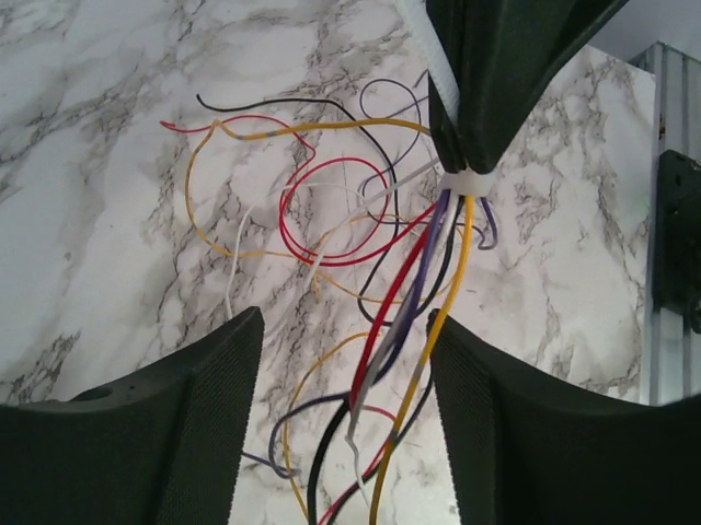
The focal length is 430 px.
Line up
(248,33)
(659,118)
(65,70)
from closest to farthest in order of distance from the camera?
(65,70) < (248,33) < (659,118)

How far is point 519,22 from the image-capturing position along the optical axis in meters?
0.07

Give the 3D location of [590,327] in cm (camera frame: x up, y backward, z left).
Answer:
(-5.2, -34.9, -19.7)

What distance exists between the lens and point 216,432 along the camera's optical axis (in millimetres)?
101

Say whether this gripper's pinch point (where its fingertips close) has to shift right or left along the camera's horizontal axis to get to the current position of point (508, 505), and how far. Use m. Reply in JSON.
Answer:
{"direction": "right", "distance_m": 0.035}

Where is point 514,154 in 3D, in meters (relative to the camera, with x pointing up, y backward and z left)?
(0.107, -0.418, -0.161)

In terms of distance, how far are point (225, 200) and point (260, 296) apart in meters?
0.08

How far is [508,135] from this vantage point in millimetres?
80

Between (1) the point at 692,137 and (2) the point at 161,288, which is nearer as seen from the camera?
(2) the point at 161,288

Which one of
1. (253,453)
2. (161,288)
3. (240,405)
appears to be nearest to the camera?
(240,405)

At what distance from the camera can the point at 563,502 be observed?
62mm

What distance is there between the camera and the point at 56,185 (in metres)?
0.30

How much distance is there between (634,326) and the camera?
35.9 centimetres

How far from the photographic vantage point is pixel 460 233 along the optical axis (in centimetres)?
36.0

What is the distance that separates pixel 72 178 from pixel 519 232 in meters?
0.36

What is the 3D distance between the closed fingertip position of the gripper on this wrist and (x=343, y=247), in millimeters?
185

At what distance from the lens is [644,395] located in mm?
331

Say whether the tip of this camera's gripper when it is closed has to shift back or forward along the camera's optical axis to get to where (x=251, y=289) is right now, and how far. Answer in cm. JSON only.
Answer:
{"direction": "forward", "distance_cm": 15.3}

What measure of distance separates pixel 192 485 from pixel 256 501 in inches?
7.34

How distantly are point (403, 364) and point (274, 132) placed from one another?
220 millimetres

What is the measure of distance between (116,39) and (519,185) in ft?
1.27

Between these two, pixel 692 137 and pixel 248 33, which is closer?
pixel 248 33

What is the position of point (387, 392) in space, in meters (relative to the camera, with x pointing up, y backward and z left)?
(-0.087, -0.290, -0.025)

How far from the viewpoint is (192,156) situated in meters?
0.34

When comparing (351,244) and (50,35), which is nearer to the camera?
(351,244)

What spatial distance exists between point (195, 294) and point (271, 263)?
5.7 centimetres

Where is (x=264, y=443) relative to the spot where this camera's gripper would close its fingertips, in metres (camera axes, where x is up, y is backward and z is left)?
(-0.092, -0.111, 0.046)
